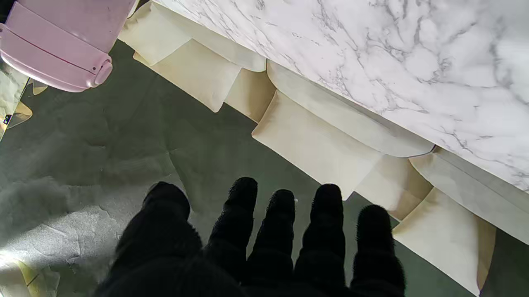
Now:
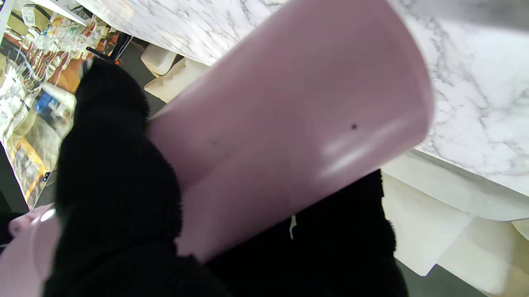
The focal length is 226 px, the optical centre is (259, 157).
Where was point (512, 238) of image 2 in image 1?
[407, 169]
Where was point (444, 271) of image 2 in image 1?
[359, 196]
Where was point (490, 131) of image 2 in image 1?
[366, 70]
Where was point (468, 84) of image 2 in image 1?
[342, 30]
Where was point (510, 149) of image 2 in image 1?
[381, 85]
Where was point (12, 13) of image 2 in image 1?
out of view
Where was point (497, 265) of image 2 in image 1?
[394, 190]
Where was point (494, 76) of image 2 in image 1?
[351, 23]
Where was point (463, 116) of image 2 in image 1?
[349, 57]
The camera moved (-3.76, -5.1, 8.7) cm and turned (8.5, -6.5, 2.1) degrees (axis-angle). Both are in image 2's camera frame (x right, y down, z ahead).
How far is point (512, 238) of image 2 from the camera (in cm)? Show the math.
Same point in image 1: (407, 169)
Lens distortion: too large to triangulate
Depth by eye ≈ 37.7 cm
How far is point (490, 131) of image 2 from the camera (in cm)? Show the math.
Same point in image 1: (366, 70)
Lens distortion: small
Corrected for the turn = (366, 70) rotated by (-8.5, 6.5, -2.1) degrees = (390, 98)
Shift in x = 390 − 490 = -100 px
Pixels from centre = 390 − 259 = 131 px
Depth = (focal length × move right − pixels from centre × move ahead) / shift = (226 × (-3.76) − 131 × 8.7) / (-100) = (-849.76 − 1139.7) / (-100) = -1989.46 / (-100) = 19.9 cm
